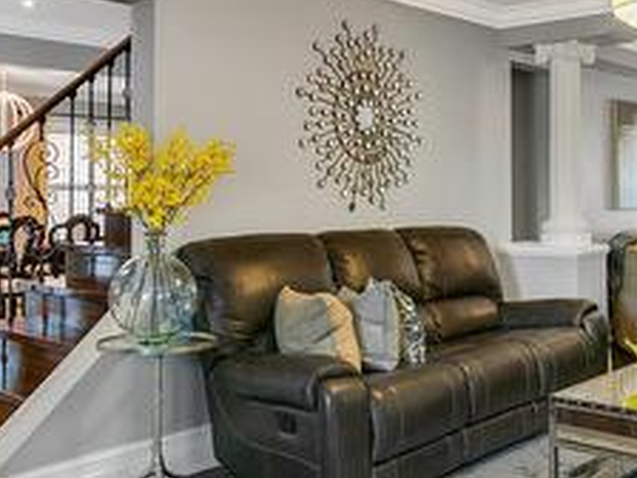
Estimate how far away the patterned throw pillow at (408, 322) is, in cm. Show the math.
Opposite edges: (404, 291), (413, 365)
True span ~ 32.7 cm
Span in the image = sqrt((413 - 404)**2 + (365 - 291)**2) = 75 px
Focal length ~ 850 px
Distance = focal length * true span / span in the image = 850 * 32.7 / 75 = 370.6 cm
